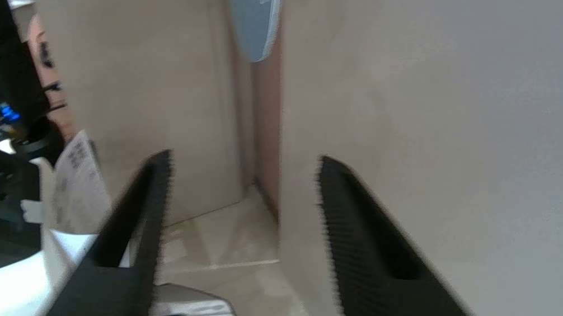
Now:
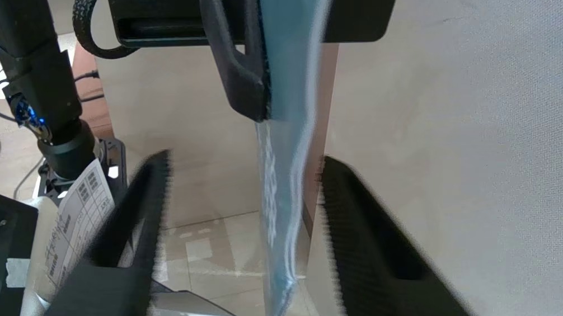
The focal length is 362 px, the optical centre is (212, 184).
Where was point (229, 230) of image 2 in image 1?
[200, 228]
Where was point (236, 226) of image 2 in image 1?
[206, 224]
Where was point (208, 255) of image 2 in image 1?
[183, 255]
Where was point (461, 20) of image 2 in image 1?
out of view
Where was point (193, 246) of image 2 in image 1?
[167, 249]
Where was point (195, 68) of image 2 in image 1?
[158, 66]
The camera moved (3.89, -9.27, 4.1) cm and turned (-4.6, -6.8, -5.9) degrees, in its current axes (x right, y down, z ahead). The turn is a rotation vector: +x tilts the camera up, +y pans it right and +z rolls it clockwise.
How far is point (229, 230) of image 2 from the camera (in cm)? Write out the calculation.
Same point in image 1: (200, 228)
Lens distortion: small
Corrected for the turn = (200, 228) rotated by (4.6, 6.8, 5.9) degrees = (240, 200)
Disparity in y = 200 − 230 = -30 px
Pixels from centre = 200 − 184 = 16 px
Depth = (focal length × move down − pixels from centre × move ahead) / disparity = (362 × (-9.27) − 16 × 4.1) / (-30) = (-3355.74 − 65.6) / (-30) = -3421.34 / (-30) = 114.0 cm
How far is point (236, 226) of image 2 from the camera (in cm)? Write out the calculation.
Same point in image 1: (206, 224)
Lens distortion: small
Corrected for the turn = (206, 224) rotated by (4.6, 6.8, 5.9) degrees = (246, 196)
Disparity in y = 196 − 226 = -30 px
Pixels from centre = 196 − 184 = 12 px
Depth = (focal length × move down − pixels from centre × move ahead) / disparity = (362 × (-9.27) − 12 × 4.1) / (-30) = (-3355.74 − 49.2) / (-30) = -3404.94 / (-30) = 113.5 cm
